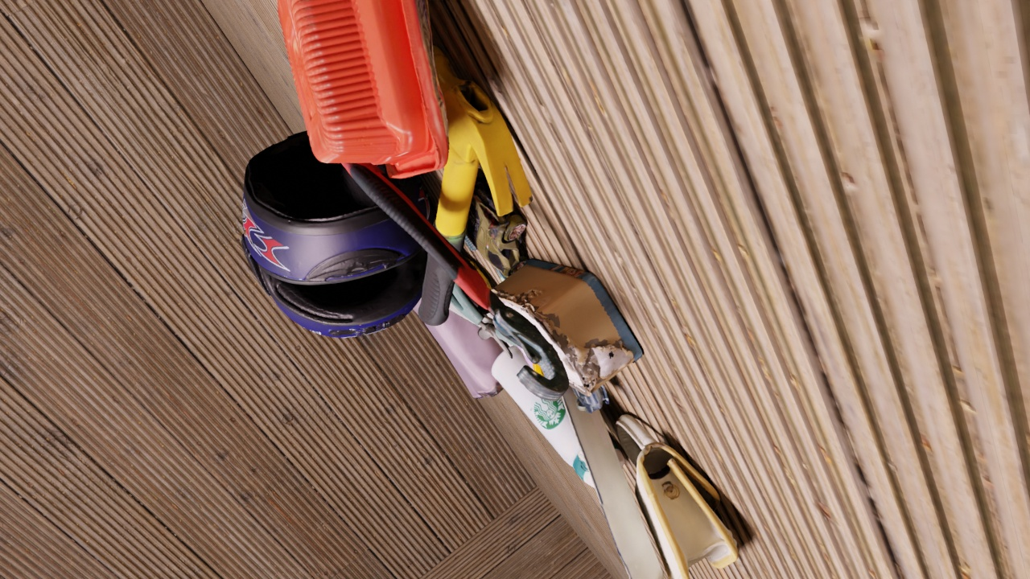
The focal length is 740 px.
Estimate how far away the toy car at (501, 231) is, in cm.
68.8
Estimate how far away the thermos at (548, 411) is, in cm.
98.3
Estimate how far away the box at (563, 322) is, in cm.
64.8
